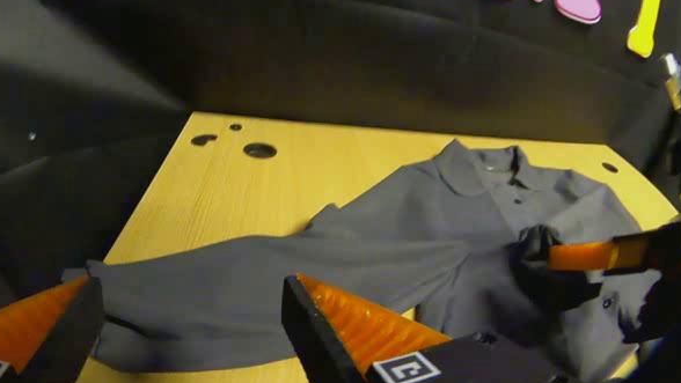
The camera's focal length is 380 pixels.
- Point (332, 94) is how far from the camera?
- Approx. 63.1 cm
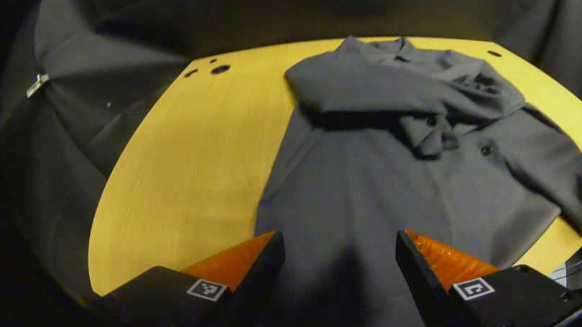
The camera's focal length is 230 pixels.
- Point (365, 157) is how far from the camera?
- Approx. 24.8 cm
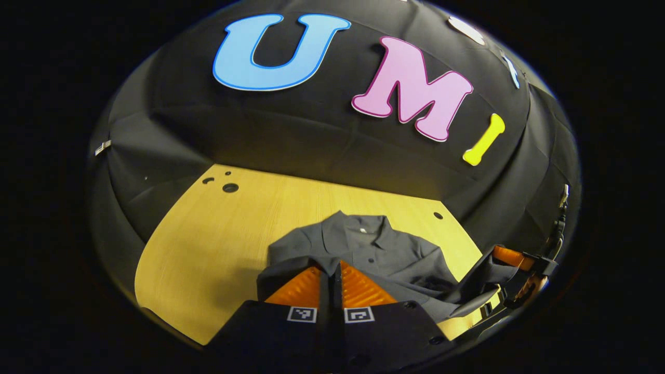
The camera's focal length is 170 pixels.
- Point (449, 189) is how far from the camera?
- Approx. 58.7 cm
